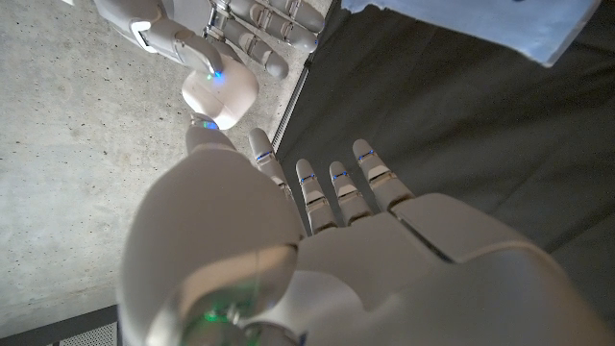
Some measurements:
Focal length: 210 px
<question>Find which of pixel x=422, y=77 and pixel x=265, y=107 lies farther from the camera. Answer in a sentence.</question>
<answer>Pixel x=265, y=107, it's more distant.</answer>
<question>How much is the distance from pixel x=87, y=185 to pixel x=132, y=202? Tell me briefly.</question>
<answer>Somewhere around 14.1 cm.</answer>
<question>Is pixel x=132, y=202 nearer to the camera than pixel x=87, y=185, or the other way round? Answer in a sentence.</question>
<answer>The closer one is pixel x=87, y=185.</answer>
<question>Where along the depth axis is pixel x=429, y=134, counting from the camera? Tell me briefly.</question>
<answer>47.3 cm.</answer>
<question>Can you measure pixel x=550, y=114 to pixel x=422, y=77? Tell me briefly.</question>
<answer>Close to 21.8 cm.</answer>
